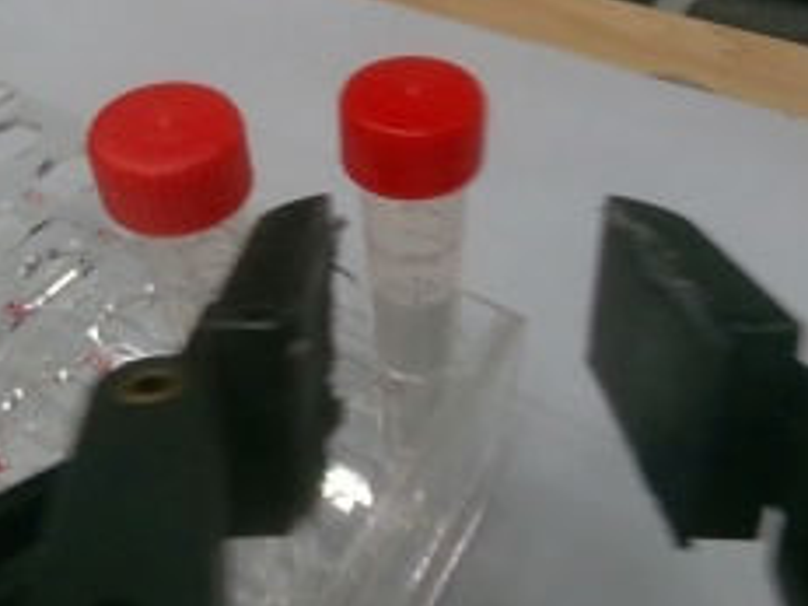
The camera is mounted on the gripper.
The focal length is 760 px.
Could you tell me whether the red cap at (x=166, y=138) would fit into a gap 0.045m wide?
yes

